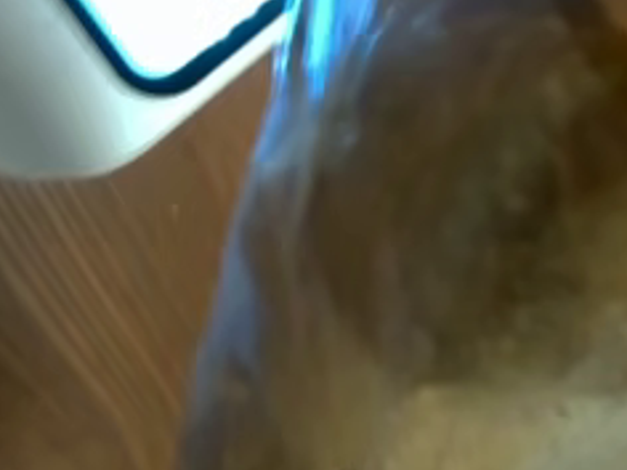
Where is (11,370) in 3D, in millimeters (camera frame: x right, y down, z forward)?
(-94, 42, 277)

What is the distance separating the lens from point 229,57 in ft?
0.767

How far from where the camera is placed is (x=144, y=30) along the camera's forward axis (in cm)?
21.7

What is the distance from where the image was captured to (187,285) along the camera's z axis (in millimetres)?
323

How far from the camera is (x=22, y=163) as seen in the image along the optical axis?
0.259 meters

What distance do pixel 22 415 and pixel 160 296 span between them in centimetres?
6.2

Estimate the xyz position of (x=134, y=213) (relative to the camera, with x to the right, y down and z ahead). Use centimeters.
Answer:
(-6.2, -0.8, 30.3)

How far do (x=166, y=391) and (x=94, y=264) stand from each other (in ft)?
0.194

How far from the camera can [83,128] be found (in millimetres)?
228

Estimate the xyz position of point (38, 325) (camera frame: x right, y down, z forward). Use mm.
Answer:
(-87, 29, 281)

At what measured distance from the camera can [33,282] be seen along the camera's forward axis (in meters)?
0.278

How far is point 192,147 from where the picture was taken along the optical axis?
0.318 m

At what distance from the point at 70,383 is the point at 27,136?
0.091 metres

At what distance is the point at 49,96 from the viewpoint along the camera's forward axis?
22.4cm

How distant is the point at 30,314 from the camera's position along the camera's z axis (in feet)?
0.914
